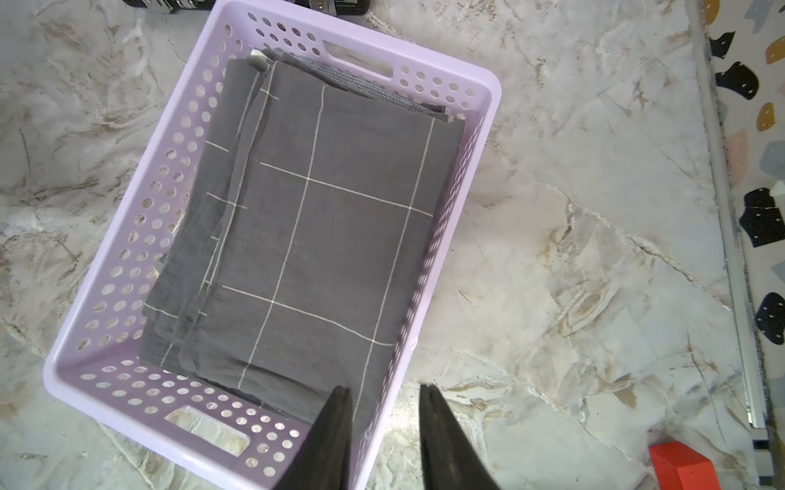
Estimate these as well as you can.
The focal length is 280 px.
1. Identify whether the grey cloth at (279, 298) is left or right of the gripper in the image.
left
2. Can you tell me the distance from the gripper's fingers to the shallow lavender perforated plastic basket at (126, 393)? Answer in millimeters. Roughly is fine.
approx. 229 mm
3. Along the tool's pointing axis, how far past the tip is the grey cloth at (279, 298)? Answer in millimeters. Roughly is fine.
approx. 116 mm
